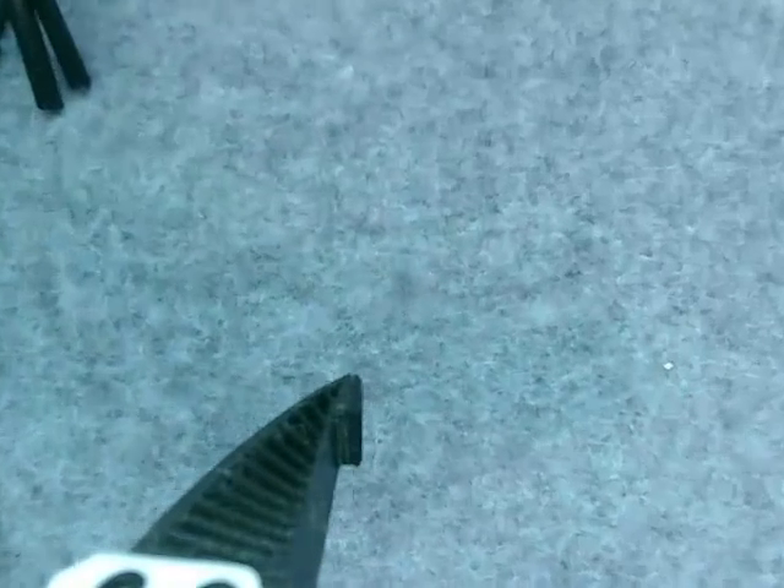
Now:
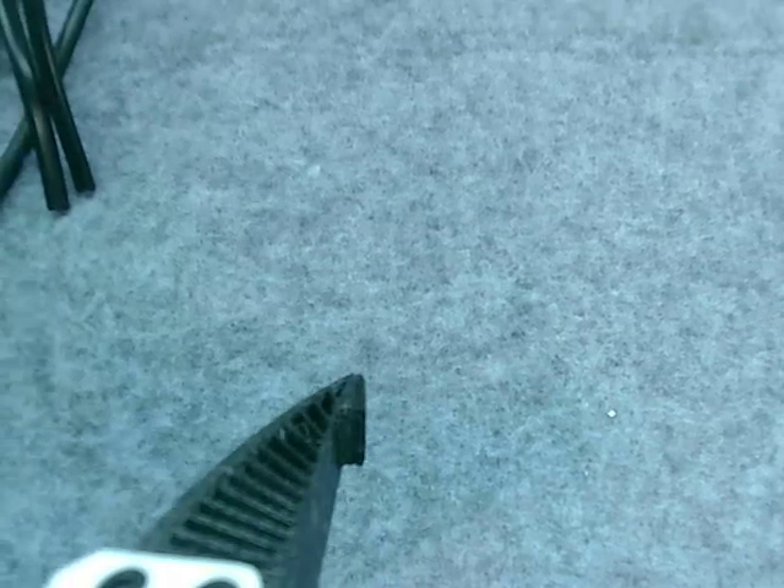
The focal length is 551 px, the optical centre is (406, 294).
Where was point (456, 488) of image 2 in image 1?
[490, 435]
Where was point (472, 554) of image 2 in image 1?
[502, 500]
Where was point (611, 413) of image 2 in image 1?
[668, 365]
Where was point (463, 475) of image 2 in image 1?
[499, 423]
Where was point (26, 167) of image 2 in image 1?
[7, 54]
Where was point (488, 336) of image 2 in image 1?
[539, 275]
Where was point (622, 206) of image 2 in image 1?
[714, 124]
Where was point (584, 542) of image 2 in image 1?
[621, 494]
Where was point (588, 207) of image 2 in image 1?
[673, 124]
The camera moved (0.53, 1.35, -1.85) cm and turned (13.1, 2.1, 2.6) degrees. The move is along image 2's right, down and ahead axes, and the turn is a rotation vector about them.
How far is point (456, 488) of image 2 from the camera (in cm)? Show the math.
Same point in image 1: (490, 435)
Lens distortion: small
With the camera's turn undone = (490, 435) rotated by (-13.1, -2.1, -2.6) degrees = (486, 575)
Disparity in y = 575 - 488 = 87 px
Pixels from centre = 575 - 294 = 281 px
Depth = (focal length * move down - pixels from centre * move ahead) / disparity = (551 * 1.35 - 281 * (-1.85)) / 87 = (743.85 - (-519.85)) / 87 = 1263.7 / 87 = 14.5 cm
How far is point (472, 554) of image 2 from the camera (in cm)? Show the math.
Same point in image 1: (502, 500)
Lens distortion: small
With the camera's turn undone = (502, 500) rotated by (-13.1, -2.1, -2.6) degrees = (505, 653)
Disparity in y = 653 - 554 = 99 px
Pixels from centre = 653 - 294 = 359 px
Depth = (focal length * move down - pixels from centre * move ahead) / disparity = (551 * 1.35 - 359 * (-1.85)) / 99 = (743.85 - (-664.15)) / 99 = 1408 / 99 = 14.2 cm
